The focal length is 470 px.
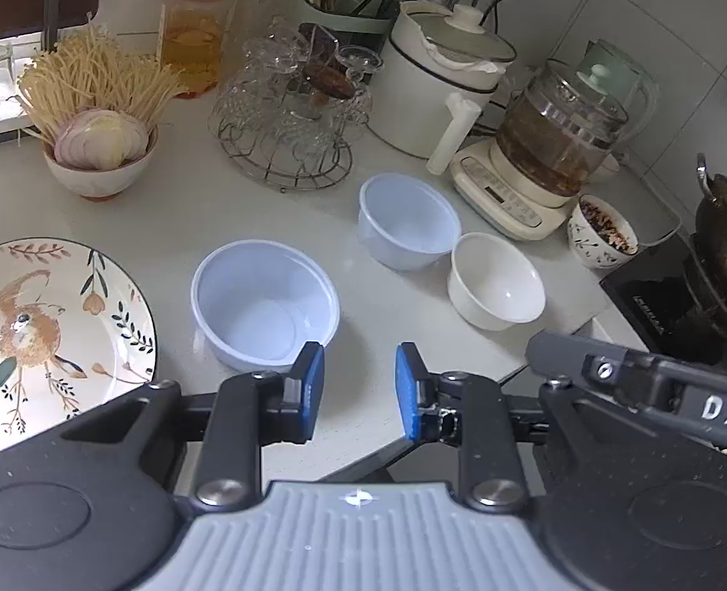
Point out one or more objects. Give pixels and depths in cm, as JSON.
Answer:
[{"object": "white counter", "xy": [237, 202], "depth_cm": 47.2}, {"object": "white bowl", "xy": [496, 280], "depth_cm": 52.9}, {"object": "patterned plate", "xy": [37, 340], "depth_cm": 27.8}]

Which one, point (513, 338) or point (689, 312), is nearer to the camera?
point (513, 338)

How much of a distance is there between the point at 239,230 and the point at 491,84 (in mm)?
384

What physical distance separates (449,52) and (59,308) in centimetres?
50.9

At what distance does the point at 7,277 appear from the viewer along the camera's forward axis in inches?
11.22

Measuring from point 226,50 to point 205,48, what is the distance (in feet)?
0.132

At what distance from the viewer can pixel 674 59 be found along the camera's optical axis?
0.816m

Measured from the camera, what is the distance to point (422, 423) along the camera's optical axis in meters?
0.107

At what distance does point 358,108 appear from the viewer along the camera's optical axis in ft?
1.652

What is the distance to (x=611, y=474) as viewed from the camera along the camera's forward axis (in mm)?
62

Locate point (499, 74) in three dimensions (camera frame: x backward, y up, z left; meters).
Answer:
(-0.521, 0.272, -0.171)

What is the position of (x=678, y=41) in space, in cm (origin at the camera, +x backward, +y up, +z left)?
(-78.8, 56.6, -74.4)

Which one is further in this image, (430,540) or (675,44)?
(675,44)

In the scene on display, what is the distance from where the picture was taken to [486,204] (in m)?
0.585

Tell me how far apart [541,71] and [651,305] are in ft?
1.311

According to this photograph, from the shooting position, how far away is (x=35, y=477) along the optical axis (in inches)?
2.20

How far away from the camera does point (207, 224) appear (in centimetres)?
44.1

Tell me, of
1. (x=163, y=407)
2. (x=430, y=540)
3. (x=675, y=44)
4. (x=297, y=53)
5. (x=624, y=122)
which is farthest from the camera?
(x=675, y=44)
